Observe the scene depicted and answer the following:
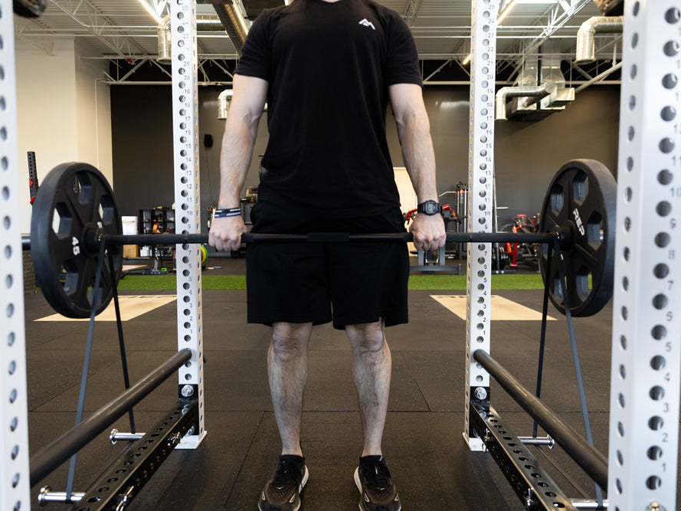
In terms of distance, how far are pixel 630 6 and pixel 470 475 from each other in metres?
1.36

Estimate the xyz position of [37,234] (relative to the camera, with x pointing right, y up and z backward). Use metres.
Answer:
(-0.68, 0.05, -1.04)

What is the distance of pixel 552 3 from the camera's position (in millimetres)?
7353

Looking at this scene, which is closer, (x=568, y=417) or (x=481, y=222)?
(x=481, y=222)

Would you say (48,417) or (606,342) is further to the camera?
(606,342)

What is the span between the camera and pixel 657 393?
2.07ft

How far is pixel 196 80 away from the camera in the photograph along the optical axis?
164cm

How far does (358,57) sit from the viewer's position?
1326 millimetres

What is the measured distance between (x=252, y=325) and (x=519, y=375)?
82.1 inches

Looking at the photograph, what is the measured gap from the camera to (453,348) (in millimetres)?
2978

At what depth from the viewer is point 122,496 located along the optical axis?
3.75 ft

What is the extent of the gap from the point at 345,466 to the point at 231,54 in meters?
9.74

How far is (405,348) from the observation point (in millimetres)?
2986

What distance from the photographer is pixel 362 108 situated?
1322mm

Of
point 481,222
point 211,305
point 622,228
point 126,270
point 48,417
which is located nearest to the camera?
point 622,228

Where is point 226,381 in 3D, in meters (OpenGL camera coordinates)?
(-0.59, -0.65, -2.39)

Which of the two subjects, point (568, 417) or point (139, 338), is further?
point (139, 338)

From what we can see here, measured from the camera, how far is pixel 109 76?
1015cm

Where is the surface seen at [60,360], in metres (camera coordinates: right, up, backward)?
(-1.64, -0.62, -2.72)

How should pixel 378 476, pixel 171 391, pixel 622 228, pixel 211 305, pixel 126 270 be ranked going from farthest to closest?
pixel 126 270
pixel 211 305
pixel 171 391
pixel 378 476
pixel 622 228

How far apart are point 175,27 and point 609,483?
1.72m

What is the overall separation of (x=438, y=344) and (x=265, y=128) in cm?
820

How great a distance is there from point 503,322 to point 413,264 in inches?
185
